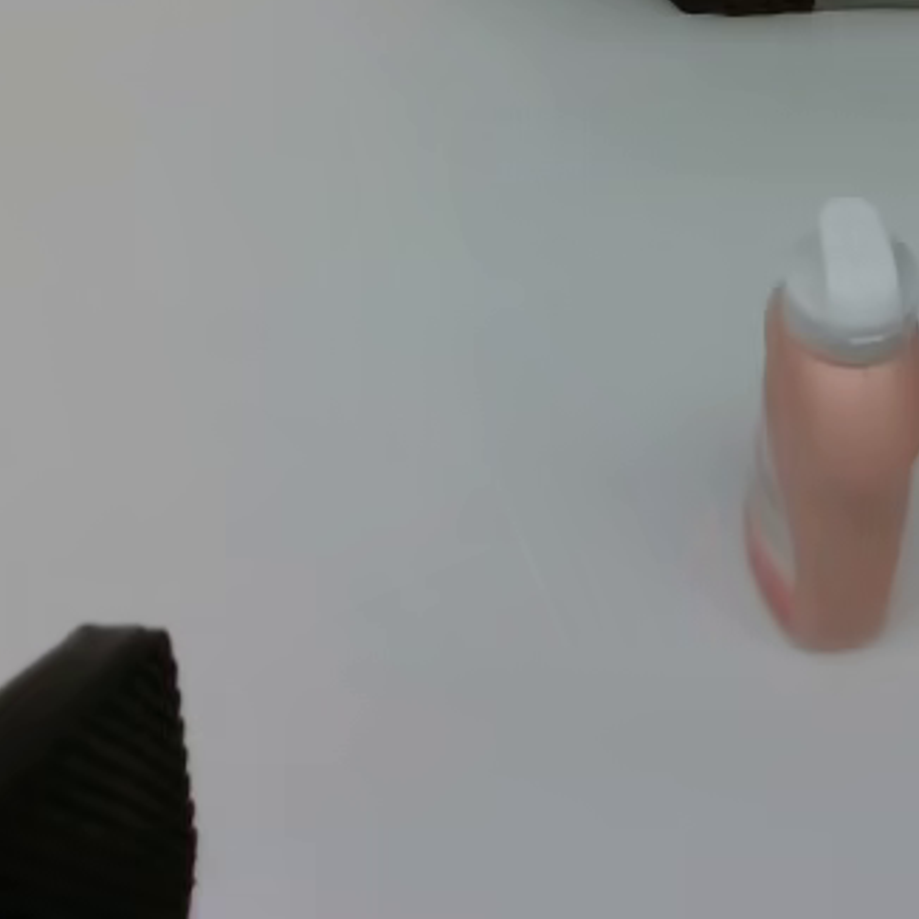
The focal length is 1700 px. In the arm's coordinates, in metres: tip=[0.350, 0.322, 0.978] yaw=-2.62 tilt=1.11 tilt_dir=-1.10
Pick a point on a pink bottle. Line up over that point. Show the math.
Pink bottle: at (841, 438)
Where the gripper would land: below the picture
Error right in the picture ≈ 0.044 m
Error up in the picture ≈ 0.135 m
Picture right, in the arm's axes = (cos(yaw), sin(yaw)) = (cos(-2.62), sin(-2.62)) = (-0.867, -0.498)
Picture up, in the arm's axes = (-sin(yaw), cos(yaw)) = (0.498, -0.867)
Move = error right × picture right + error up × picture up = 0.044 × (-0.867, -0.498) + 0.135 × (0.498, -0.867) = (0.029, -0.139) m
New position = tip + move = (0.350, 0.322) + (0.029, -0.139) = (0.379, 0.183) m
Distance to move = √(0.029² + (-0.139)²) = 0.142 m
Lined up to begin with (within 0.02 m)? 0.142 ≥ 0.02, so no
